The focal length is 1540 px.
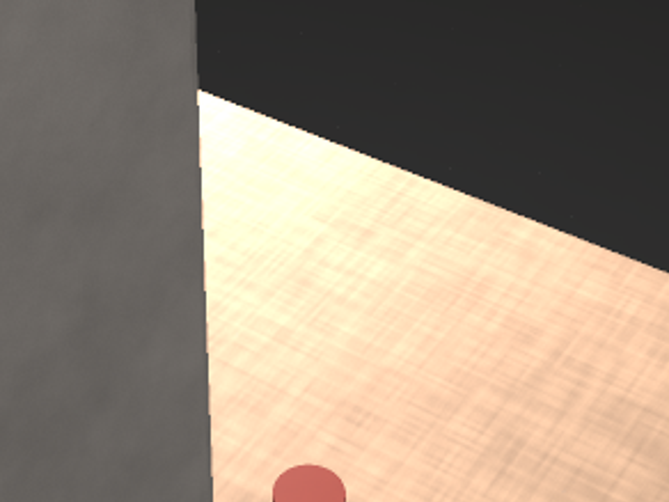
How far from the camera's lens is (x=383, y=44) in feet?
9.075

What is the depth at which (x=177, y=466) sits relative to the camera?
1.922 ft

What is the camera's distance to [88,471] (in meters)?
0.538

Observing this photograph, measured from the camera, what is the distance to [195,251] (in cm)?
53.1

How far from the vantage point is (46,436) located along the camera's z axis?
509mm

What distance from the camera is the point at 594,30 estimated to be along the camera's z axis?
2.813 meters

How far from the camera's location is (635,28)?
2.821 metres

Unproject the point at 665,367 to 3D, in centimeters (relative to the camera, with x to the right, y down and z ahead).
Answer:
(19.5, 6.9, 94.5)

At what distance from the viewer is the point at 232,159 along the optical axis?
109.0 centimetres

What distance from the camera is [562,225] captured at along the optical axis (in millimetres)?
2392
